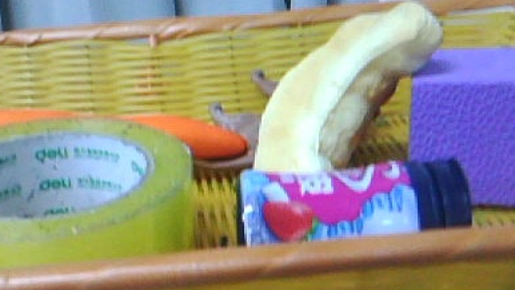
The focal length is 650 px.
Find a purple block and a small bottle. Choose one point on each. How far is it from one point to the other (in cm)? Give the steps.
Purple block: at (483, 102), depth ≈ 28.5 cm
Small bottle: at (388, 198), depth ≈ 22.6 cm
Offset across the image ≈ 7.0 cm
Depth offset = 28.5 - 22.6 = 5.9 cm
Total distance = √(offset across the image² + depth offset²) = √(7.0² + 5.9²) = 9.2 cm
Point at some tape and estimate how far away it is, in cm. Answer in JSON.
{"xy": [56, 191], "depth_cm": 29.9}
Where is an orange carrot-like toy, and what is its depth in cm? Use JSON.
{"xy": [211, 142], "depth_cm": 34.6}
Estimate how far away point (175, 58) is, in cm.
41.2
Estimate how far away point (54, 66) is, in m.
0.412
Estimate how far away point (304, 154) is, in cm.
29.5
